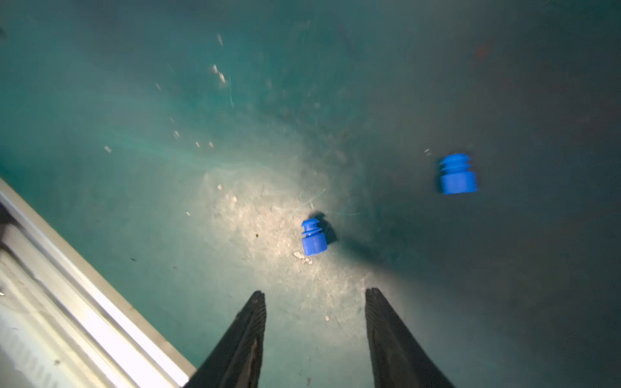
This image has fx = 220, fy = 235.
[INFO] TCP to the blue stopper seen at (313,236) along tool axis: 50 millimetres
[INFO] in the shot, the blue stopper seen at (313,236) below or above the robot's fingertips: above
